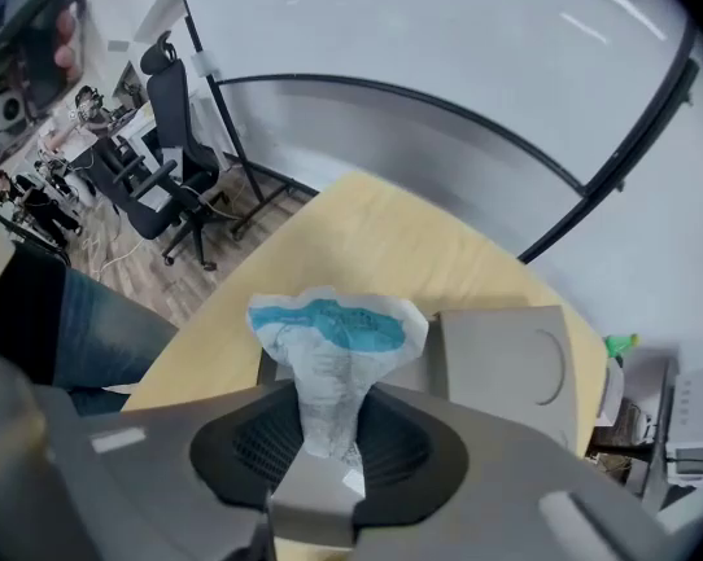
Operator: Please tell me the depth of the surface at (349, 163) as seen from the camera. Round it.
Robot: 94 centimetres
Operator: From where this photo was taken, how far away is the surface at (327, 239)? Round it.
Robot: 28 centimetres
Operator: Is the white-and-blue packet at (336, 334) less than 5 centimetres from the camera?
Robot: no
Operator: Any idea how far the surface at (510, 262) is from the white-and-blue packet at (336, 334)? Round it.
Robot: 30 centimetres
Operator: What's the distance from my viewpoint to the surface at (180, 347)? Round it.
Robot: 20 centimetres
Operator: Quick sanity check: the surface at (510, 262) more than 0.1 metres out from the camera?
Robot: yes
